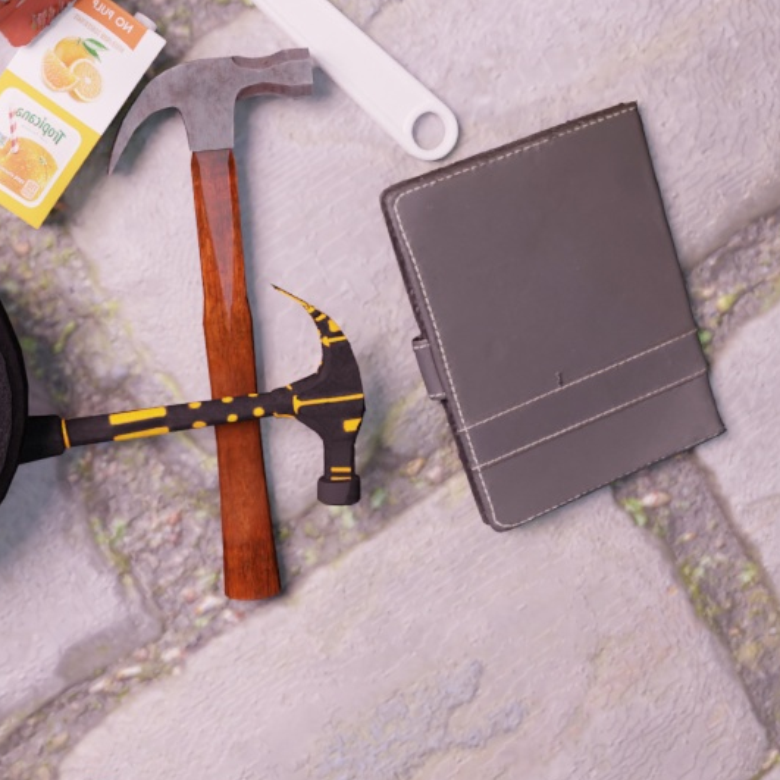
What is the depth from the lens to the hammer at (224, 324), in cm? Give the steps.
Edges: (273, 53), (234, 600)
Actual size parallel to the image plane ≈ 29.9 cm
Size in the image = √((273 − 234)² + (600 − 53)²) = 548 px
Focal length ≈ 1350 px
Distance from the camera = focal length × actual size ÷ size in the image = 1350 × 29.9 ÷ 548 = 73.7 cm
